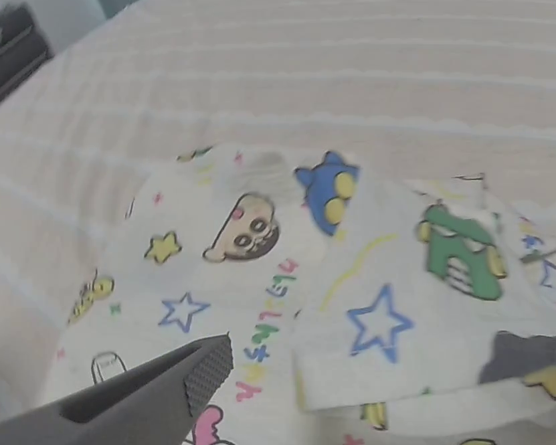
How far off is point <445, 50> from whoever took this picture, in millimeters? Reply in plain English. Close to 310 mm.
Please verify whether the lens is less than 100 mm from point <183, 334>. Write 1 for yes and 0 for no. 0
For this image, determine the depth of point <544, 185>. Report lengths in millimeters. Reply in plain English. About 182 mm.
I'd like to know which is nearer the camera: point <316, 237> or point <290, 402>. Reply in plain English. It's point <290, 402>.
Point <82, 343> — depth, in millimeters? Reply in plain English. 190 mm.
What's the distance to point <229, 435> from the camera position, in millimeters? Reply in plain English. The depth is 138 mm.
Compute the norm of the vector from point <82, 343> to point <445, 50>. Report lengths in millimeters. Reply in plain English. About 397 mm.
